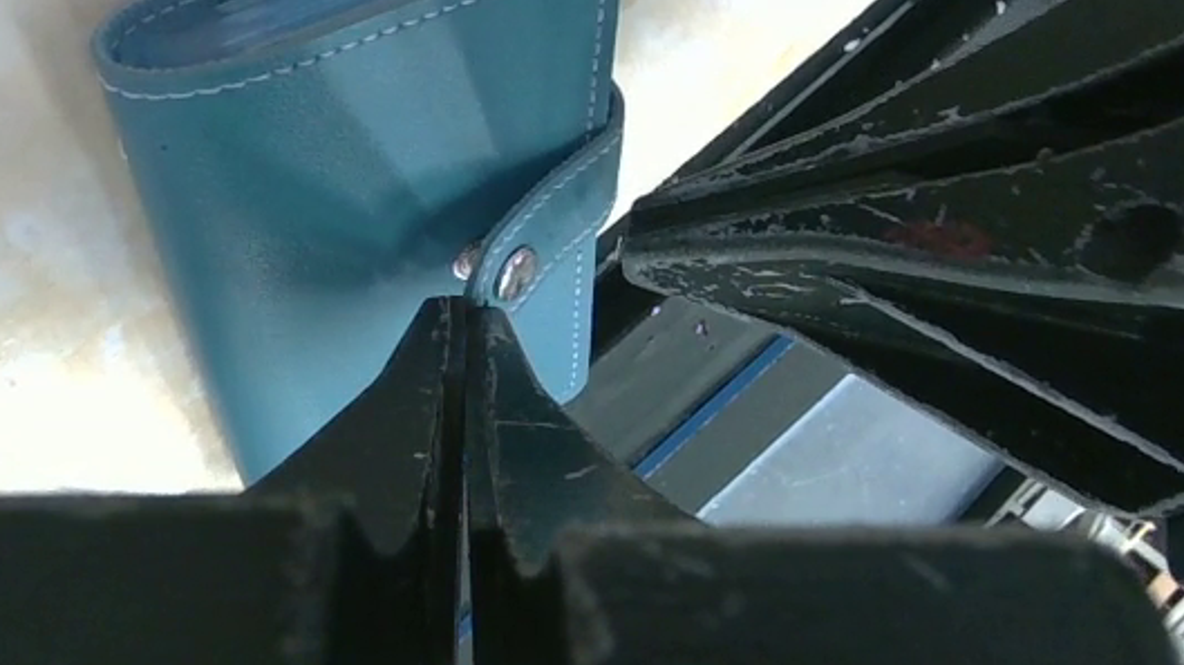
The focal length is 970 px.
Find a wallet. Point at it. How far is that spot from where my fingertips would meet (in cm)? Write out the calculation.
Where the fingertips would meet: at (461, 332), depth ≈ 14.9 cm
Wallet: at (370, 104), depth ≈ 12.5 cm
Forward = object depth − fingertip depth = 12.5 − 14.9 = -2.4 cm
Right of the fingertips ≈ -1.2 cm
Down from the fingertips ≈ -3.2 cm
Distance = √(forward² + right² + down²) = √((-2.4)² + (-1.2)² + (-3.2)²) = 4.2 cm
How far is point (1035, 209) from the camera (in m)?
0.100
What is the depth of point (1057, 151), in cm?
10.8
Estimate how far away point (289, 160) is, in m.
0.124
